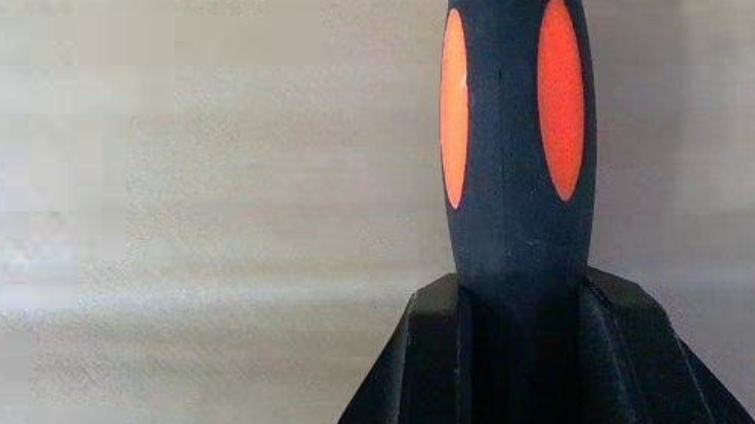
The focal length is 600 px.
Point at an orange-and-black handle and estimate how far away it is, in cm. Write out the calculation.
Location: (515, 90)
Edges: (447, 206), (591, 206)
Apparent size = 591 - 447 = 144 px
True size ≈ 2.2 cm
Distance from the camera = focal length × true size / apparent size = 600 × 2.2 / 144 = 9.2 cm
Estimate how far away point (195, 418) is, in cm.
10.9
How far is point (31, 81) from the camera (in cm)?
11.9
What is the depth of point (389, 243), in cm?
11.2
